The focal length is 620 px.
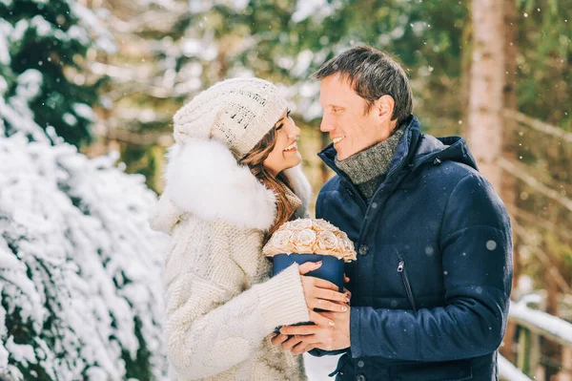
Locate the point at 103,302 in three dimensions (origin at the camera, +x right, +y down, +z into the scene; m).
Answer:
(-1.03, 0.63, 3.51)

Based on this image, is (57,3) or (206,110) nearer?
(206,110)

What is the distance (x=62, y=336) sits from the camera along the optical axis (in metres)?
3.20

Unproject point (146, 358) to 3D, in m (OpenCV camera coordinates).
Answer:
(-0.85, 1.03, 3.80)

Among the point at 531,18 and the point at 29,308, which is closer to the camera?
the point at 29,308

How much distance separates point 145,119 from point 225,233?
33.7ft

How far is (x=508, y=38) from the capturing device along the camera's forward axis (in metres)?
6.64

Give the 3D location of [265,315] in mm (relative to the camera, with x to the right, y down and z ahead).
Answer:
(-79, 482, 2402)

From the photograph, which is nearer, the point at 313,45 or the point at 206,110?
the point at 206,110

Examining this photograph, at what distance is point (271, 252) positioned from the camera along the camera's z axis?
2.47 m

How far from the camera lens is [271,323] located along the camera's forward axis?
7.89 ft

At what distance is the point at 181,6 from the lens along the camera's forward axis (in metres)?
12.5

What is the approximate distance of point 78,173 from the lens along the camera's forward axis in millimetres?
3756

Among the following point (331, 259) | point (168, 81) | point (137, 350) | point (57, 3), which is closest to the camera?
point (331, 259)

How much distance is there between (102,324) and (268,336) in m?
1.19

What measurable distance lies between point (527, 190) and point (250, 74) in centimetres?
446

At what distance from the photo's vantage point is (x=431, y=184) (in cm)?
250

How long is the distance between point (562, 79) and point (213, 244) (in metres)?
6.82

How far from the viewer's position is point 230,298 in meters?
2.54

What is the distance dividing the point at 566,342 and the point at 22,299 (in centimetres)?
294

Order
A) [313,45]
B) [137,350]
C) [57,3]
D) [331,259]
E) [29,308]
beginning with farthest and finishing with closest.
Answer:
1. [313,45]
2. [57,3]
3. [137,350]
4. [29,308]
5. [331,259]

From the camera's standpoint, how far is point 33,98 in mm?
5480

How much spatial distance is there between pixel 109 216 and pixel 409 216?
6.68ft
